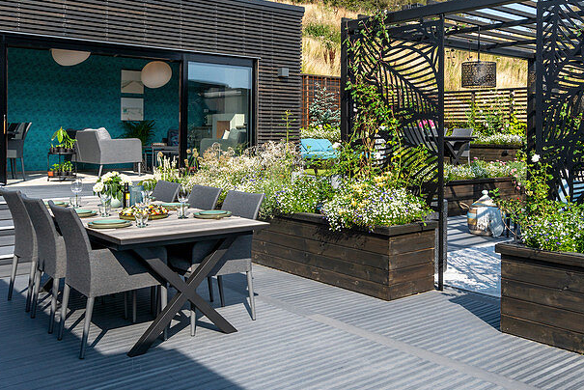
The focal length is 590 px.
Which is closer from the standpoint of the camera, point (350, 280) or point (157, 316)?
point (157, 316)

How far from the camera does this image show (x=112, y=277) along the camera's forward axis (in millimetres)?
3964

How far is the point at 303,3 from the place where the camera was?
22.9 metres

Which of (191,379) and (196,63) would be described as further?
(196,63)

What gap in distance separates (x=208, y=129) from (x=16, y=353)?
6364mm

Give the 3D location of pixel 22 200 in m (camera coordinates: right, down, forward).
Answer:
(-1.95, 0.02, 4.63)

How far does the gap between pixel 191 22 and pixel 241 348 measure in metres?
7.00

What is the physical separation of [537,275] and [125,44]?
7.29 meters

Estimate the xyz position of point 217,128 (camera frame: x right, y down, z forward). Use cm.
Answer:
(-123, -113, 1018)

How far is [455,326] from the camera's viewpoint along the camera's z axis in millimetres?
4270

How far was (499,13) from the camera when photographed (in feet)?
18.4

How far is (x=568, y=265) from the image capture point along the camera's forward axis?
3.63 metres

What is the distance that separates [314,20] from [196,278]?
54.4 feet

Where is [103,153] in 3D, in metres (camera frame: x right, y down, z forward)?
(-2.91, -0.69, 9.68)

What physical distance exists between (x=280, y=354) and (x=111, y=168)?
941 cm

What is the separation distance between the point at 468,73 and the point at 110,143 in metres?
8.37

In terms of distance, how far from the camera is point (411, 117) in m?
5.34

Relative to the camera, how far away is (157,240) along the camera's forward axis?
12.6 feet

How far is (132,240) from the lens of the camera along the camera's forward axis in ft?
12.3

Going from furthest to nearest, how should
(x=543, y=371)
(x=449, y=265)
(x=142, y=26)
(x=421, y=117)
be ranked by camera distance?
(x=142, y=26)
(x=449, y=265)
(x=421, y=117)
(x=543, y=371)

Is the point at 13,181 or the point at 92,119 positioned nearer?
the point at 13,181

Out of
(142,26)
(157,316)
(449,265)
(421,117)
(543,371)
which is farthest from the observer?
(142,26)

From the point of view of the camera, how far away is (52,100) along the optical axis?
12.2m
